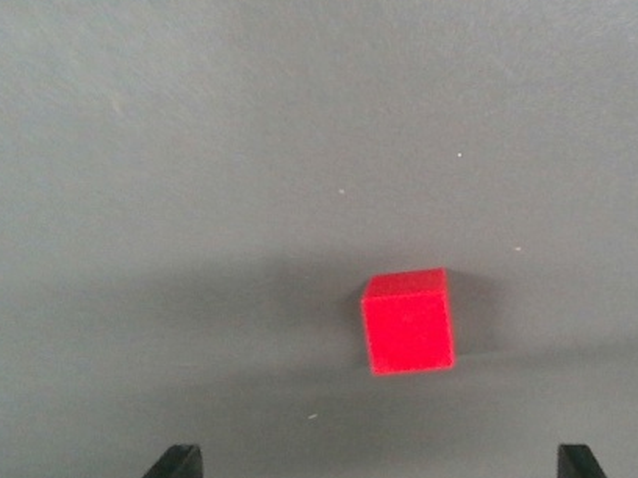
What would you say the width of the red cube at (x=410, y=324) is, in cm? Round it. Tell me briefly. In reality, the red cube at (x=410, y=324) is 4 cm wide.
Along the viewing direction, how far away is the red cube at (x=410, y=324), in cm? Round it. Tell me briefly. From where the picture was taken, the red cube at (x=410, y=324) is about 24 cm away.
